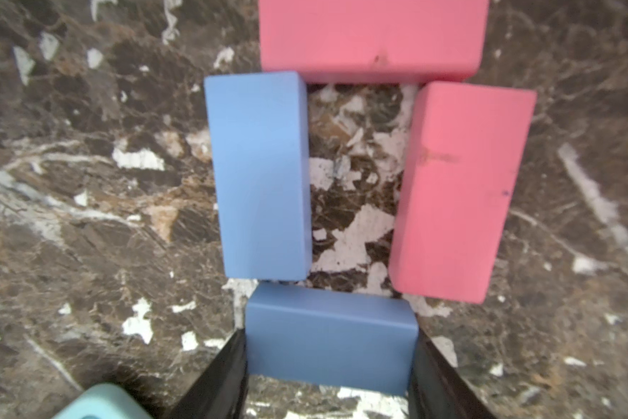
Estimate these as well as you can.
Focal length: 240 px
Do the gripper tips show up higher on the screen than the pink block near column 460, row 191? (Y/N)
N
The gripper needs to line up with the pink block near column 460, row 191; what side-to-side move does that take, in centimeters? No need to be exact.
4 right
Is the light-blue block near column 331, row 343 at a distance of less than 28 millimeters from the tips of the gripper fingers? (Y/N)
Y
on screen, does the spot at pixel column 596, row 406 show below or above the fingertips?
below
